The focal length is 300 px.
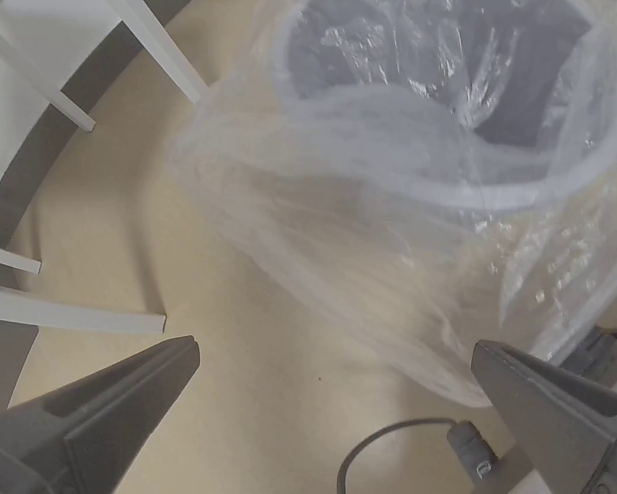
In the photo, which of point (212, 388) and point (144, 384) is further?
point (212, 388)

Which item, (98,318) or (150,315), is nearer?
(98,318)

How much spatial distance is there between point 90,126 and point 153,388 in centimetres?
72.3

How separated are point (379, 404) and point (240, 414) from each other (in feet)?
0.55

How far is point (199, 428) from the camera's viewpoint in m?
0.37

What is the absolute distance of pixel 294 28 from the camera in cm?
17.3

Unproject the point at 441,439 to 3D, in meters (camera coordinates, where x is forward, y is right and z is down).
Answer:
(0.296, 0.141, 0.220)

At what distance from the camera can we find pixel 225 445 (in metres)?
0.35

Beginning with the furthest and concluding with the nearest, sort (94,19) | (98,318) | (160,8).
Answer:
(160,8) → (94,19) → (98,318)

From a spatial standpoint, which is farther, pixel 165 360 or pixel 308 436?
pixel 308 436

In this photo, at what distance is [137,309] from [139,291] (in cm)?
2.7

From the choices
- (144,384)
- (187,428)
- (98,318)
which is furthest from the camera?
(187,428)

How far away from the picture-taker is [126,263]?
456 mm

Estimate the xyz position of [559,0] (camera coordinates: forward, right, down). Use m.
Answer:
(0.128, 0.182, -0.171)

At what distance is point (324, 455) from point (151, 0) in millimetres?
938

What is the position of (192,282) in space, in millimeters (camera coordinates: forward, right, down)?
(416, -162, 52)

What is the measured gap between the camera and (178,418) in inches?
14.84

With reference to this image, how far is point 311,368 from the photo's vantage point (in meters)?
0.35

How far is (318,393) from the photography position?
34.3 cm

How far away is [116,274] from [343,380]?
38.1cm

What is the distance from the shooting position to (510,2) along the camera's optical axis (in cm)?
15.5

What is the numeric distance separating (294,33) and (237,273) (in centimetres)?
30.2

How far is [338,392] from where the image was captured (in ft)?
1.11
